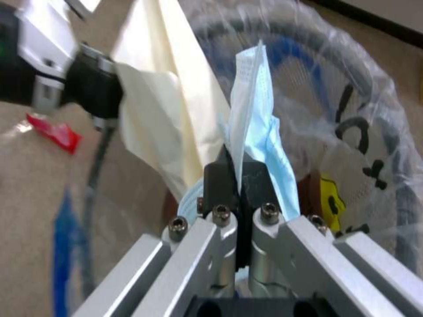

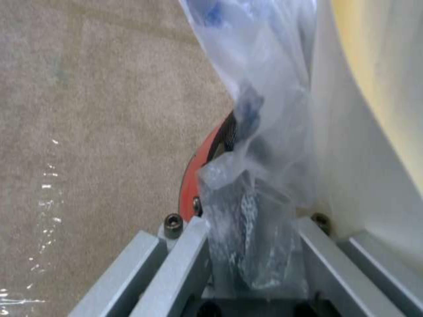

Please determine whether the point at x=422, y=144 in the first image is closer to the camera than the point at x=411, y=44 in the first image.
yes
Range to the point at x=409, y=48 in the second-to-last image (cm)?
Seen from the camera, the point at x=409, y=48 in the second-to-last image lies at a depth of 116cm.
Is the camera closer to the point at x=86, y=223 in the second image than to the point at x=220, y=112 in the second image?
yes
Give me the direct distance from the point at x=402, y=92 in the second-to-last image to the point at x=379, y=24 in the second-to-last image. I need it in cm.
In the real scene, the point at x=402, y=92 in the second-to-last image and the point at x=379, y=24 in the second-to-last image are separated by 47cm, point to point.
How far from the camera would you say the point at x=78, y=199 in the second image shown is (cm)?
The point at x=78, y=199 in the second image shown has a depth from the camera of 44cm.
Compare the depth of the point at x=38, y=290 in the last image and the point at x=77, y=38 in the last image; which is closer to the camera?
In the comparison between the point at x=38, y=290 in the last image and the point at x=77, y=38 in the last image, the closer to the camera is the point at x=38, y=290 in the last image.
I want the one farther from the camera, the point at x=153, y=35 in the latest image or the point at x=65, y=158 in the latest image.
Of the two, the point at x=153, y=35 in the latest image and the point at x=65, y=158 in the latest image, the farther is the point at x=153, y=35 in the latest image.
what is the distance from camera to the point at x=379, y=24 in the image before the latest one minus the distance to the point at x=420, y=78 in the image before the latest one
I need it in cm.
The point at x=379, y=24 in the image before the latest one is more remote from the camera than the point at x=420, y=78 in the image before the latest one by 22cm.
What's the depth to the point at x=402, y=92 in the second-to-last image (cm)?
The point at x=402, y=92 in the second-to-last image sits 95cm from the camera.
